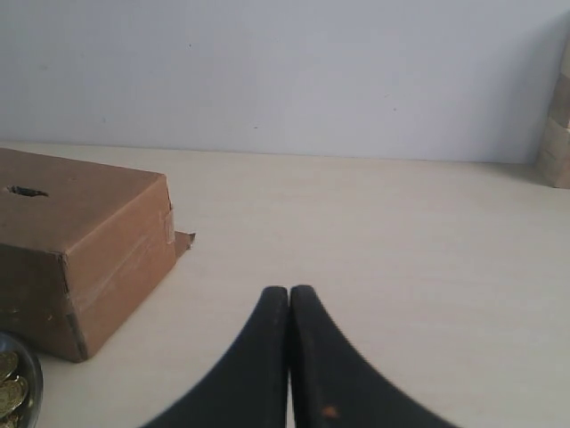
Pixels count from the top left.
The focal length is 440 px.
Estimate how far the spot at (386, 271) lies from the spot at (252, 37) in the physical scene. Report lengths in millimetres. 381 millimeters
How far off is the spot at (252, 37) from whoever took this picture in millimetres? 626 millimeters
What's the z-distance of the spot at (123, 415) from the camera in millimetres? 310 millimeters
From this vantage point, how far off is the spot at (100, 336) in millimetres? 353 millimeters
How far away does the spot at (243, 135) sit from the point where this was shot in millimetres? 705 millimeters
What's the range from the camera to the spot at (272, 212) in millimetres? 550 millimeters
